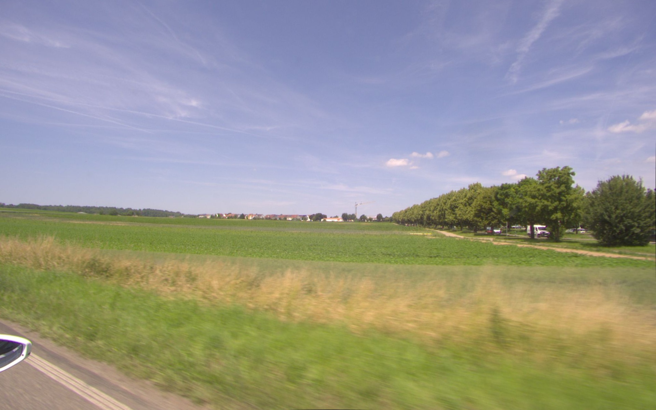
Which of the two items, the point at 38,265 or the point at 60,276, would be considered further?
the point at 38,265

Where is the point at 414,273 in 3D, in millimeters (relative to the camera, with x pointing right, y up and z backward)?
(3737, -2605, -14626)

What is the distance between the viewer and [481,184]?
78.3 metres

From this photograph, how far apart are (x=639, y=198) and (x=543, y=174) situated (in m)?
11.4

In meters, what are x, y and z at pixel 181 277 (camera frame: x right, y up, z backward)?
(-3.68, -1.60, -8.44)

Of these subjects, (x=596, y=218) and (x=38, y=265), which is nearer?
(x=38, y=265)

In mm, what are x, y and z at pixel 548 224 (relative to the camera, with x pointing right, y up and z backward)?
(28579, -1704, -43480)

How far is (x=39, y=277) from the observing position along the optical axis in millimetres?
7174

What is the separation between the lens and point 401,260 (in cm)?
2261

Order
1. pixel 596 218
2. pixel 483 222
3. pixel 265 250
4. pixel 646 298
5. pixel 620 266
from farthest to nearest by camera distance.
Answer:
pixel 483 222 > pixel 596 218 > pixel 265 250 > pixel 620 266 > pixel 646 298

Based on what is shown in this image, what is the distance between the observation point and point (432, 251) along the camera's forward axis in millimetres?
30853

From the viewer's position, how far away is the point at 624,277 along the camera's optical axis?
41.9ft

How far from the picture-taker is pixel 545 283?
1268 cm

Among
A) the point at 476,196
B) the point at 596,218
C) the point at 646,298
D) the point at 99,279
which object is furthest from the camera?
the point at 476,196

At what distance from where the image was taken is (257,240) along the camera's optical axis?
46961 mm

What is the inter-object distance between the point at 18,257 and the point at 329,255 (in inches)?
741

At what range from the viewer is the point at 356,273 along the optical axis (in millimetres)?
14313

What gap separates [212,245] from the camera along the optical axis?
36.8 metres

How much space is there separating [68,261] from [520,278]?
15191 millimetres

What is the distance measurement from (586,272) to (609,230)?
926 inches

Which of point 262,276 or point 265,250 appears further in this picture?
point 265,250

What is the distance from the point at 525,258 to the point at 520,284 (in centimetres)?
1208

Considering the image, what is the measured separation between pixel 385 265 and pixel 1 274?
15.5 m
